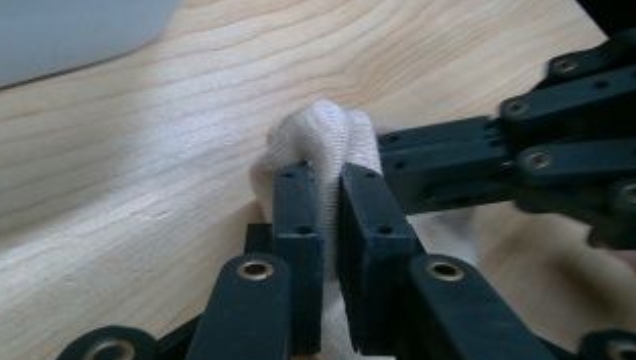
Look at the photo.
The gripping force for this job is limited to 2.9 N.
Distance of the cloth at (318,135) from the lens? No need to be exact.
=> 4in.
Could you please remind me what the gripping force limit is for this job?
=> The gripping force limit for this job is 2.9 N.
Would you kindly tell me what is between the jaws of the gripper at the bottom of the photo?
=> A pale piece of fabric
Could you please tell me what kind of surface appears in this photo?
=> It is a light surface with a visible wood grain.
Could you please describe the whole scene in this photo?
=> Two black robotic grippers, one reaching up from the bottom and one coming in from the right, meet at a bunched piece of pale fabric. They are above a light surface with a visible wood grain. Part of a smooth, pale grey or white object shows in the top left corner.
